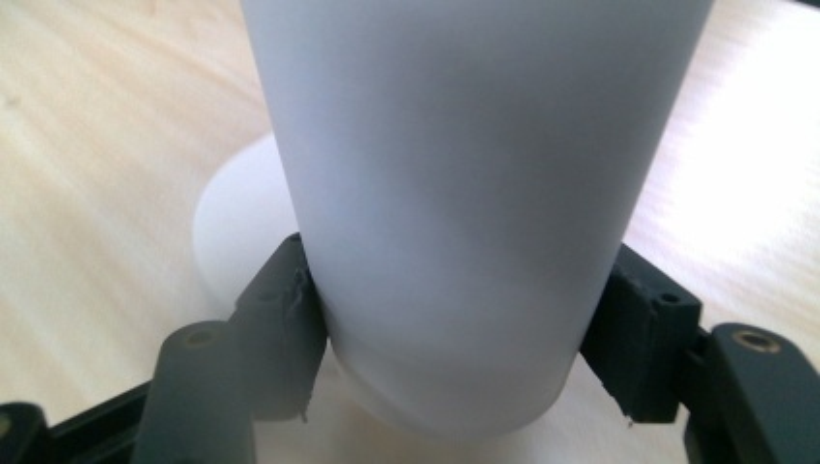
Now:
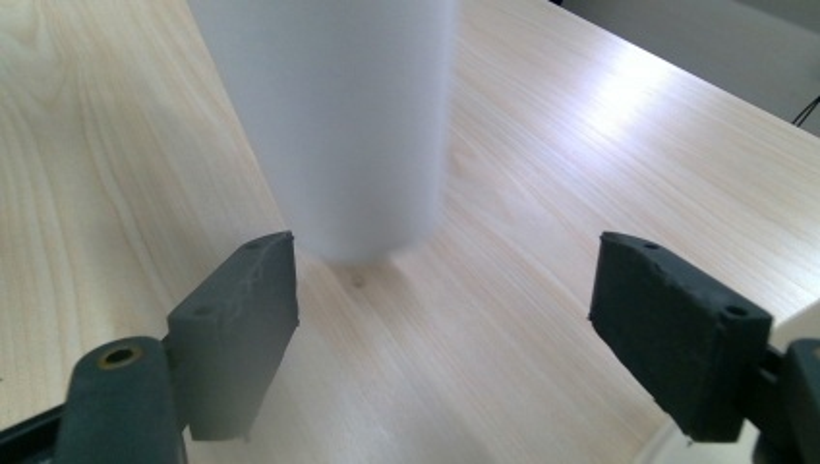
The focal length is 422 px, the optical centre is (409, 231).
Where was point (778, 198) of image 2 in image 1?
out of view
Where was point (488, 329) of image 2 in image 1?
[139, 114]
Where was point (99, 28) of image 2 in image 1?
out of view
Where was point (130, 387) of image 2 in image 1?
on the gripper
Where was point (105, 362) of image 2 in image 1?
on the gripper
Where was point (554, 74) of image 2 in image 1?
out of view
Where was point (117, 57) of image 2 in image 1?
out of view
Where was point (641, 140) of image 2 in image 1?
out of view
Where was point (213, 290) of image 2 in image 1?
on the gripper
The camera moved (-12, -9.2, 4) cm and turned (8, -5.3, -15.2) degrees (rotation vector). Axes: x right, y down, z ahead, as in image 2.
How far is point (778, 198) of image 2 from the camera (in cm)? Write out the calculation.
Same point in image 1: out of view, so can't triangulate
Estimated depth: about 28.2 cm
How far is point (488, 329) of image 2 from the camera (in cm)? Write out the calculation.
Same point in image 1: (139, 114)
Lens distortion: small
Without the rotation = (139, 114) rotated by (-8, 5.3, 15.2) degrees = (228, 123)
Parallax in x = 228 - 488 = -260 px
Pixels from centre = 228 - 409 = -181 px
Depth = (focal length * move right - pixels from centre * move ahead) / parallax = (422 * (-12) - (-181) * 4) / (-260) = (-5064 - (-724)) / (-260) = -4340 / (-260) = 16.7 cm
